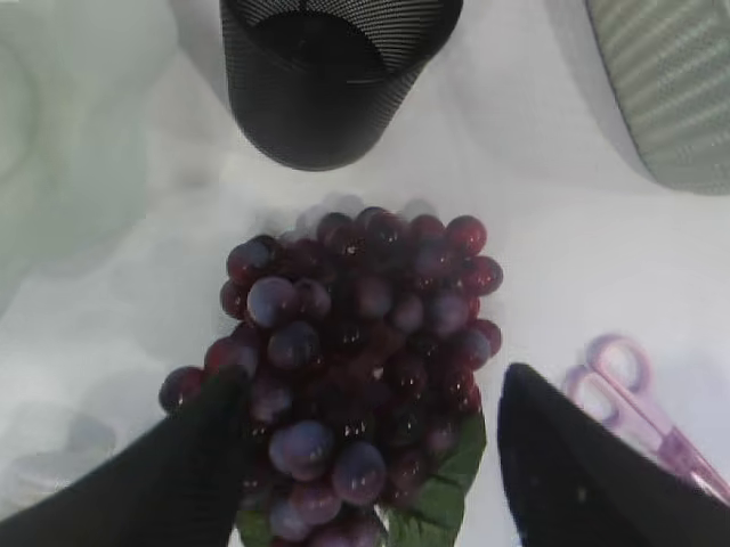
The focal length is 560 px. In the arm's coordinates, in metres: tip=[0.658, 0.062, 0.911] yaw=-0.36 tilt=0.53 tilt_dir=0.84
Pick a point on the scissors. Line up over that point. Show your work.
Scissors: at (637, 421)
Where the gripper would land: (324, 372)
Error right in the picture ≈ 0.165 m
Error up in the picture ≈ -0.030 m
Picture right, in the arm's axes = (cos(yaw), sin(yaw)) = (cos(-0.36), sin(-0.36)) = (0.936, -0.352)
Picture up, in the arm's axes = (-sin(yaw), cos(yaw)) = (0.352, 0.936)
Move = error right × picture right + error up × picture up = 0.165 × (0.936, -0.352) + (-0.030) × (0.352, 0.936) = (0.144, -0.086) m
Target = tip + move = (0.658, 0.062) + (0.144, -0.086) = (0.802, -0.024) m
Distance to move = √(0.144² + (-0.086)²) = 0.168 m
Lined up to begin with (within 0.02 m)? 0.168 ≥ 0.02, so no
